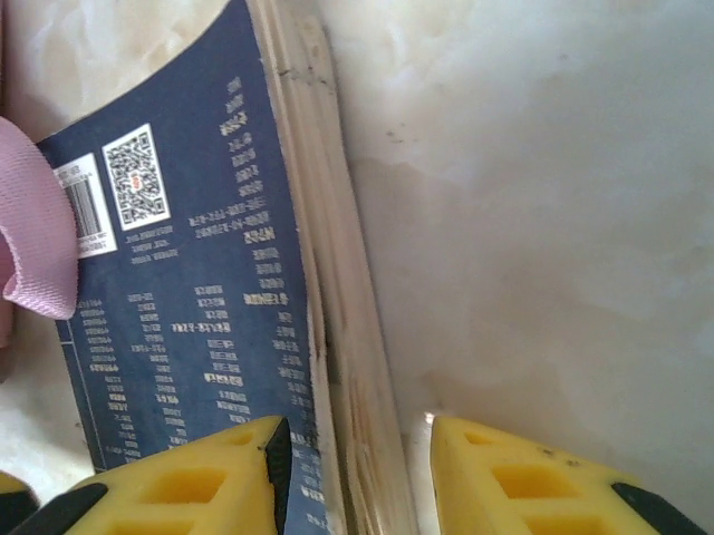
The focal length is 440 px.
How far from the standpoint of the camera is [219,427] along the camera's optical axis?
0.12 m

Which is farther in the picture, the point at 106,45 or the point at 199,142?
the point at 106,45

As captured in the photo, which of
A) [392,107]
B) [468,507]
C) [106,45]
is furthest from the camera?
[106,45]

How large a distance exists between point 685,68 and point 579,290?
0.125ft

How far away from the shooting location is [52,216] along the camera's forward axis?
0.459ft

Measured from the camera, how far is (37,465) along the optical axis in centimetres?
21.0

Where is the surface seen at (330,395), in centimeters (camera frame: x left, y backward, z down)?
(0.5, -9.0, 2.5)

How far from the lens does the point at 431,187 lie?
8.9 centimetres

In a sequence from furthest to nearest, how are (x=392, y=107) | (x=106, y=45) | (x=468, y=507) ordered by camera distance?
(x=106, y=45) > (x=392, y=107) > (x=468, y=507)

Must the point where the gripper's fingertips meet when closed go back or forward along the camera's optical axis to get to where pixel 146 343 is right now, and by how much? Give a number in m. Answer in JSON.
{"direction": "forward", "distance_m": 0.042}

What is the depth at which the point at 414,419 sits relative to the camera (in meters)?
0.10

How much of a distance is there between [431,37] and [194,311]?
0.292ft

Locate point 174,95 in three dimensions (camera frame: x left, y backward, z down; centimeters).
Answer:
(4.6, -11.0, -4.5)

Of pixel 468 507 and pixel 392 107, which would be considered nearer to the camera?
pixel 468 507

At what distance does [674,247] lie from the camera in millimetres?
71

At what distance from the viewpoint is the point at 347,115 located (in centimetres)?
9.5

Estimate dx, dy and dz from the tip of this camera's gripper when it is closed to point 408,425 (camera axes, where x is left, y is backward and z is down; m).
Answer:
(-0.011, -0.009, 0.000)

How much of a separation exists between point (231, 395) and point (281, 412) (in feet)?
0.06

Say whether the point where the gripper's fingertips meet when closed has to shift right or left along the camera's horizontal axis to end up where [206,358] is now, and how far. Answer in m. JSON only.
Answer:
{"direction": "left", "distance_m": 0.042}

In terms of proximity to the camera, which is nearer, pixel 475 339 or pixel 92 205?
pixel 475 339

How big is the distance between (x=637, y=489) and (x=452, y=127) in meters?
0.07

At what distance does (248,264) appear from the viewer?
0.10 metres

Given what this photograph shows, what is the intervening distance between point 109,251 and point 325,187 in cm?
8.7

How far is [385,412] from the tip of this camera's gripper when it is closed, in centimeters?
0.8

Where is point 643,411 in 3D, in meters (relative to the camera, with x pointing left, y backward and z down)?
(-0.051, -0.077, 0.025)

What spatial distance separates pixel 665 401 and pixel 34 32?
20.5cm

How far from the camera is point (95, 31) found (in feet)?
0.43
